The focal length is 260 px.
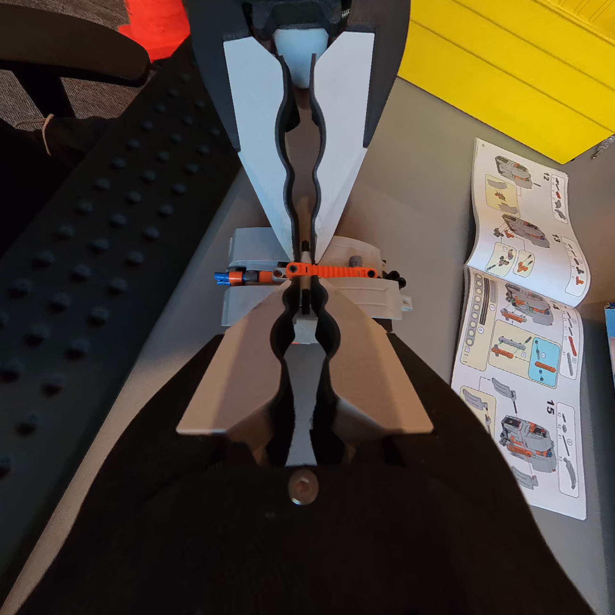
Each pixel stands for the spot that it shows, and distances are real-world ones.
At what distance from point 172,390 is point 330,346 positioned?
0.183ft

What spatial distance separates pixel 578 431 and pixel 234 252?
1.057 feet

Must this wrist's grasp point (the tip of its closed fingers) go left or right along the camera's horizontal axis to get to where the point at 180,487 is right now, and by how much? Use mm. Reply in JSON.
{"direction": "left", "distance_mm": 23}

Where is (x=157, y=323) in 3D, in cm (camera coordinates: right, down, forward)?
(-10.9, 1.2, 18.7)

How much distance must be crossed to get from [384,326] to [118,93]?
5.013ft

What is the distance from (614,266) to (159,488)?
458mm

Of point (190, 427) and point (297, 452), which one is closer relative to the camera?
point (190, 427)

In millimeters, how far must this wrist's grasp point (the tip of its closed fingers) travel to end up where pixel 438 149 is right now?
267

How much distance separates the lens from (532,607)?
0.122ft

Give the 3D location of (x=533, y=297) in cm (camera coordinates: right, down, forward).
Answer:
(21.8, -0.9, 24.9)

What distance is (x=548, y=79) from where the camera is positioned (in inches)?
10.35

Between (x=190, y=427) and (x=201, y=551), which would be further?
(x=190, y=427)

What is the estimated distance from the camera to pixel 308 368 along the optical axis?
0.654 feet

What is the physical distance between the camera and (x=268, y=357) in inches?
3.38

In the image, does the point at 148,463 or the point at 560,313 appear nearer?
the point at 148,463

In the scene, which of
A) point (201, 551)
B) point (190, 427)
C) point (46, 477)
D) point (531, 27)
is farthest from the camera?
point (531, 27)

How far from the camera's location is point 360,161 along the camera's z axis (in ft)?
0.420

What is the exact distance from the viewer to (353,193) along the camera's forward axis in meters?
0.255

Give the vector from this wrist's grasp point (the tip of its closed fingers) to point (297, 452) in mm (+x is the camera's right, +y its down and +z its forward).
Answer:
(-5, 115, 28)

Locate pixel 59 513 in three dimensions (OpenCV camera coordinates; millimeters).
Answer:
(-142, 119, 148)

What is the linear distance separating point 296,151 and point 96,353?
0.785 feet

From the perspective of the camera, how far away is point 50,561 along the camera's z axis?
0.466ft

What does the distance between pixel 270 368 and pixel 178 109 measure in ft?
0.826

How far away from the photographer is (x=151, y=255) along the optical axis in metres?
0.181

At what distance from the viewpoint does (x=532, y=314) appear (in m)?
0.242

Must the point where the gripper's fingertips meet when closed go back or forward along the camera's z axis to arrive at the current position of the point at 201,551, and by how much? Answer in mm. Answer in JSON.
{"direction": "back", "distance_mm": 111}

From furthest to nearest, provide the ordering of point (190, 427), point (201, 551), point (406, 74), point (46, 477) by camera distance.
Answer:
1. point (406, 74)
2. point (46, 477)
3. point (190, 427)
4. point (201, 551)
